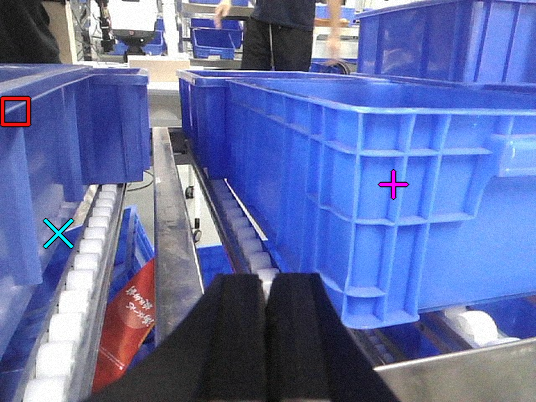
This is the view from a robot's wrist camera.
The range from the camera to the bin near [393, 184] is 279 millimeters.
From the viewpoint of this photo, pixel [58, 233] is 444 millimeters away.
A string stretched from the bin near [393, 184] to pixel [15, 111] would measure 268 millimeters.
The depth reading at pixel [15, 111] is 295 millimeters.
